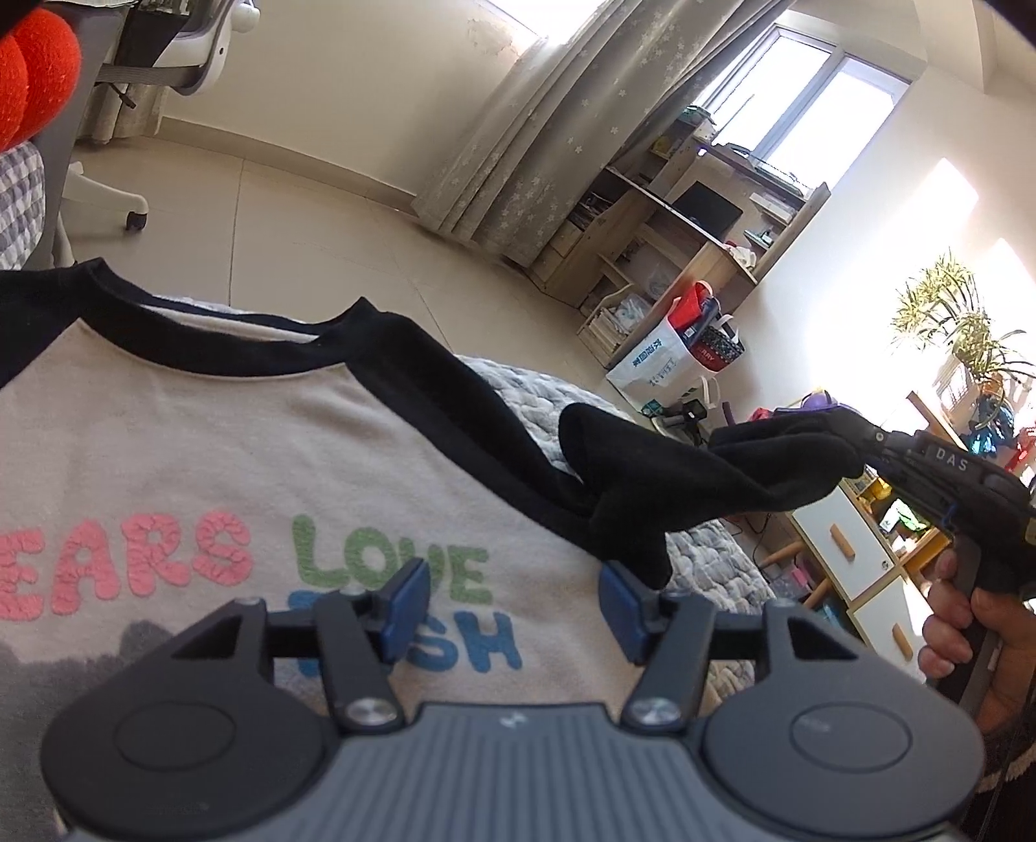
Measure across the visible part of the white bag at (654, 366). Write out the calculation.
Physical size ≈ 26.3 cm
Edge pixels: (635, 346), (682, 395)
Size in pixels = √((682 − 635)² + (395 − 346)²) = 68 px
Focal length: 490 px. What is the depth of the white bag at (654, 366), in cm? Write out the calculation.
Depth = focal length × physical size / size in pixels = 490 × 26.3 / 68 = 189.5 cm
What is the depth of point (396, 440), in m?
0.207
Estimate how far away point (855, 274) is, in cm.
142.0
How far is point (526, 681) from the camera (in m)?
0.152
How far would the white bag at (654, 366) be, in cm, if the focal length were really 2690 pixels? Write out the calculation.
Depth = focal length × physical size / size in pixels = 2690 × 26.3 / 68 = 1040.4 cm
